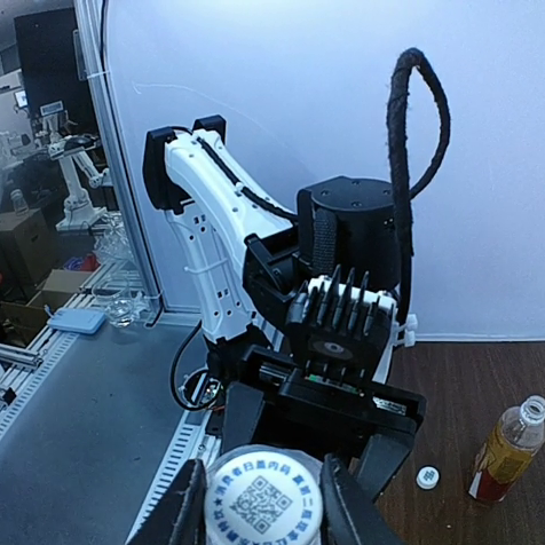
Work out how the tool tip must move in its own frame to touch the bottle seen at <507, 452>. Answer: 11.0 inches right; 9.3 inches down; 6.7 inches forward
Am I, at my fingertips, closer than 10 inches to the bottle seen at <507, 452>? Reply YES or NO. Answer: NO
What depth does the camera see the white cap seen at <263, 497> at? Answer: 3.2 inches
